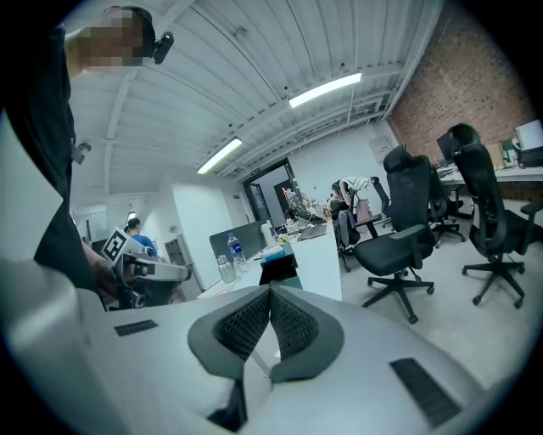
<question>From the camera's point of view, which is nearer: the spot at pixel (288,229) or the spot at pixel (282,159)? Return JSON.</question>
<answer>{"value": "spot at pixel (288,229)"}</answer>
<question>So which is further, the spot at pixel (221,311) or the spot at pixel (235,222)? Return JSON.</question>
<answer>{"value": "spot at pixel (235,222)"}</answer>
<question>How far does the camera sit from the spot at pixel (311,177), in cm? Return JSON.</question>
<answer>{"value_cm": 356}</answer>
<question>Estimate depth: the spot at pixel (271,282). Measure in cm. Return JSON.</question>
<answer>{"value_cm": 46}</answer>
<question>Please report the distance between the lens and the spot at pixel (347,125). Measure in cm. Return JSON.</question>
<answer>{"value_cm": 256}</answer>
